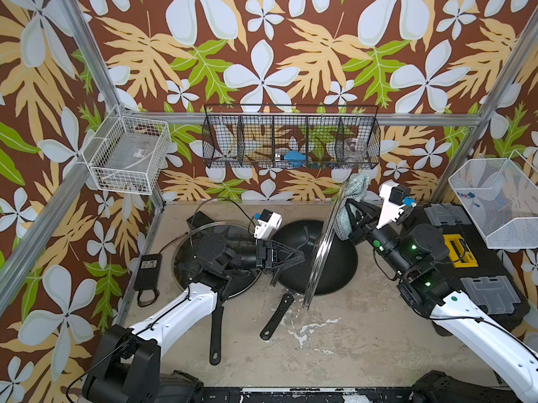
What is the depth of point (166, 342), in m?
0.473
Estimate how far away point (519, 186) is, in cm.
80.7
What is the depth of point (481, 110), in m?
0.943
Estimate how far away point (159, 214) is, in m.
1.249
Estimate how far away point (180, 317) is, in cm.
51.1
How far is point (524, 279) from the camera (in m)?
0.794
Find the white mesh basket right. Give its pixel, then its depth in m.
(512, 206), 0.834 m
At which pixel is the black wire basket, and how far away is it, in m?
(276, 137), 0.993 m
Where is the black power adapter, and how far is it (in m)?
(148, 273), 1.000 m
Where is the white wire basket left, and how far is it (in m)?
(129, 155), 0.873 m
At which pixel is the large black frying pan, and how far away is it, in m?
(221, 257), 0.580 m
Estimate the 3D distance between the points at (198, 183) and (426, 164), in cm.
92.5
